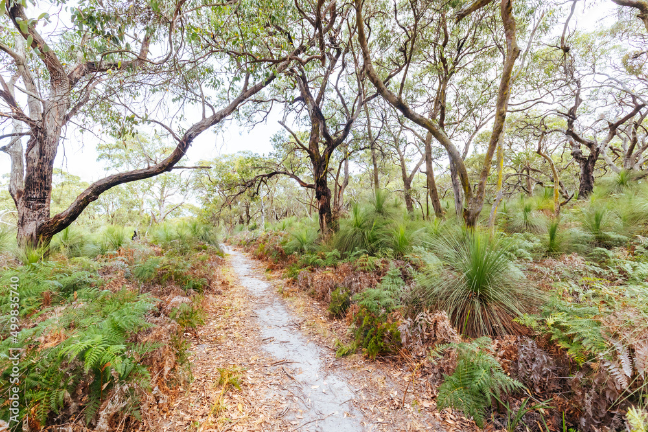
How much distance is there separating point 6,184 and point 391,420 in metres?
29.9

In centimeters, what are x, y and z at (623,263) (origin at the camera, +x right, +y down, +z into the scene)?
(383, 60, 315)

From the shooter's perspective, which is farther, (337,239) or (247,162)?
(247,162)

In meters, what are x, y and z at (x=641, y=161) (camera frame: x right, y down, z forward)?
(15.05, -2.58, 11.70)

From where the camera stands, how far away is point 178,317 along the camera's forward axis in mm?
3559

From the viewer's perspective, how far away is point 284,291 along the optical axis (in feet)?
19.2

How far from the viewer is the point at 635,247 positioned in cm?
370

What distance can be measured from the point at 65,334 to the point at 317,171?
6.31 m

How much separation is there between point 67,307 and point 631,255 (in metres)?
7.54

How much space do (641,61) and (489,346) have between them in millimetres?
12602

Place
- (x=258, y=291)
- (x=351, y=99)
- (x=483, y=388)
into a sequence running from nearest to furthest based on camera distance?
(x=483, y=388)
(x=258, y=291)
(x=351, y=99)

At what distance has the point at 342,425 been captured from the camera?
2223mm

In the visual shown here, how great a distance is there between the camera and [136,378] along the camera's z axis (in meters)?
2.12

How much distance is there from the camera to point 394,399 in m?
2.50

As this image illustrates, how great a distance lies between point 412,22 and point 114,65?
7.47 m

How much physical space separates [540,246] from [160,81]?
317 inches

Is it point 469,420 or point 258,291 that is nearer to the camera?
point 469,420

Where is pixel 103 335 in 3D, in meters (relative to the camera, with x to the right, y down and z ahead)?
(-1.91, 1.04, 2.13)

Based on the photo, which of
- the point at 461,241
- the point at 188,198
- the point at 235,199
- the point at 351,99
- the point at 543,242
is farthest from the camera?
the point at 188,198

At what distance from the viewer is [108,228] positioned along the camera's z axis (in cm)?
815

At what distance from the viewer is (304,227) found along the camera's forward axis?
9.29 meters

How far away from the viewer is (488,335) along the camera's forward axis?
275 centimetres
